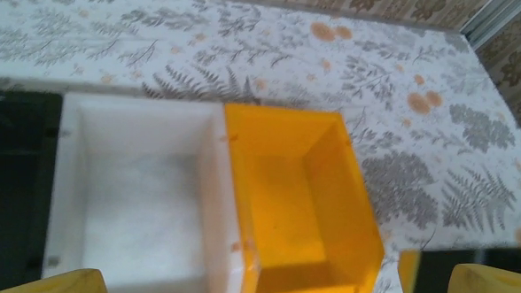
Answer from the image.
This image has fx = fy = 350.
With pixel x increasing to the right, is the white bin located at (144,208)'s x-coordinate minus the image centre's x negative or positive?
negative

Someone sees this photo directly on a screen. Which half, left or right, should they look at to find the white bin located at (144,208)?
left

